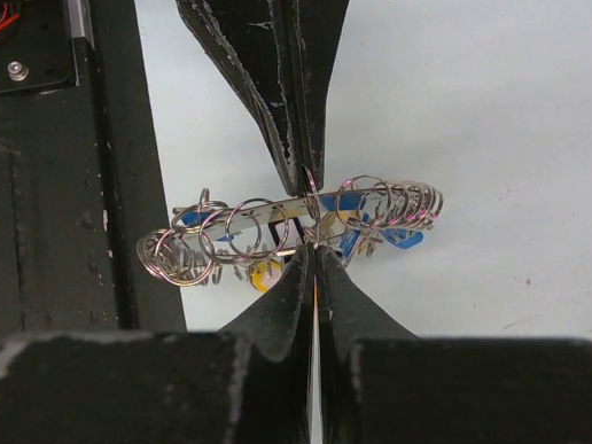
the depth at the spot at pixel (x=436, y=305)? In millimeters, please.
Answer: 321 mm
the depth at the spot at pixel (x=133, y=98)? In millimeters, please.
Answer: 349 mm
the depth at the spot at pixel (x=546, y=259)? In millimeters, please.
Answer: 330 mm
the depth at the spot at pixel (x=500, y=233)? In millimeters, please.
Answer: 333 mm
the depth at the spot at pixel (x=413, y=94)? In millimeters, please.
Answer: 355 mm
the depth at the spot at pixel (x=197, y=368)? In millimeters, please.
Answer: 34 mm
